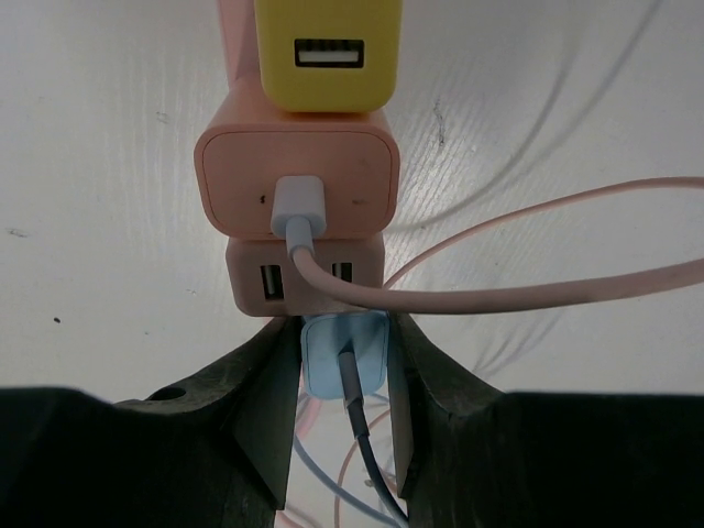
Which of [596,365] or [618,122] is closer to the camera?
[618,122]

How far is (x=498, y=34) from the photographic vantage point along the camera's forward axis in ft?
0.466

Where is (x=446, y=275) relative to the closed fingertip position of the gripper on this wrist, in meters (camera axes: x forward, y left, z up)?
(0.058, -0.046, 0.012)

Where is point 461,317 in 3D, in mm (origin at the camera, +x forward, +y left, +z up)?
(227, -53, -29)

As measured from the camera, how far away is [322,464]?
3.44 inches

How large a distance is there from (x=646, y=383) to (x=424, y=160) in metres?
0.227

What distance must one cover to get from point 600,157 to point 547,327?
10.0 centimetres

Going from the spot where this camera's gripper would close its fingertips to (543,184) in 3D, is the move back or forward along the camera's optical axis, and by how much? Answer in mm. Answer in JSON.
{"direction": "forward", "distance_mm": 30}

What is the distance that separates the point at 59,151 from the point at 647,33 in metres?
0.213

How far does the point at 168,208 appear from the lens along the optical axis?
17.7 centimetres

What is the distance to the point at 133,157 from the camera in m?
0.162

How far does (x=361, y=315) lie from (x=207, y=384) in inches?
2.23

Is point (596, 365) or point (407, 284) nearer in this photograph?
point (407, 284)

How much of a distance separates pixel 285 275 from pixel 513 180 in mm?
112

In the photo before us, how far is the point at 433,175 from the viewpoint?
0.174 m

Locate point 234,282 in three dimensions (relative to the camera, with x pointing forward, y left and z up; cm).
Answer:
(11.1, 3.2, -0.5)

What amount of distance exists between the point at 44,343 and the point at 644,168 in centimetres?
29.7

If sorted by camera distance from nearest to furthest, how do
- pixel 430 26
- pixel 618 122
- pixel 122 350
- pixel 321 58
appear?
pixel 321 58, pixel 430 26, pixel 618 122, pixel 122 350

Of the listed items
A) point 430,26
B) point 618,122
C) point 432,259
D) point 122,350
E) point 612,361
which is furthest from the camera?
point 612,361

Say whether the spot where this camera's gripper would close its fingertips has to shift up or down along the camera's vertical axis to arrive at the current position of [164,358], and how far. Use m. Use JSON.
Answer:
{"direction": "down", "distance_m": 0.034}

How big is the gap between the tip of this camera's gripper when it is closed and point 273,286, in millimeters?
41

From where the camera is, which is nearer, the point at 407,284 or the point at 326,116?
the point at 326,116

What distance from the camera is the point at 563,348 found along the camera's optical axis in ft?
0.815

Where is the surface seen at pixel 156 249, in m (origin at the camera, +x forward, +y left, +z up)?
(0.189, 0.090, 0.006)

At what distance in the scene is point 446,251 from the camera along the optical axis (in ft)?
0.650

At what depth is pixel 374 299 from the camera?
0.082 m

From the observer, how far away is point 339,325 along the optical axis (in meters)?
0.124
